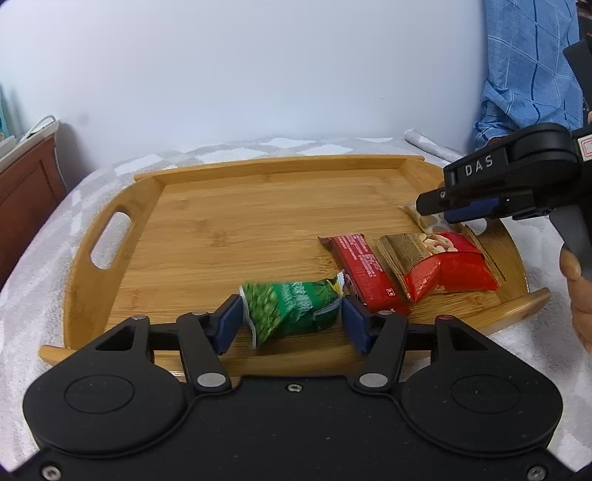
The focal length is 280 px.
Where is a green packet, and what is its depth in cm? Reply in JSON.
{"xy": [288, 308], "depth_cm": 14.7}
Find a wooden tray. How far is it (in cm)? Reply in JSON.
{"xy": [212, 228], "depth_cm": 24.4}
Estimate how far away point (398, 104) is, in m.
0.515
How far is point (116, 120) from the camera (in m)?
0.445
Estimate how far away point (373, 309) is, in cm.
15.8
